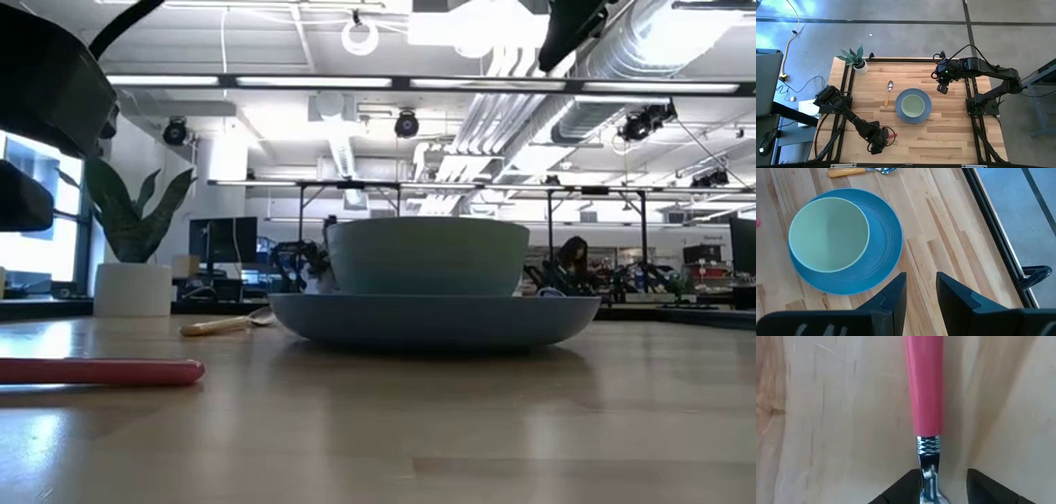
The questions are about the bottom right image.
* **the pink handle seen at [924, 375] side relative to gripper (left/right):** left
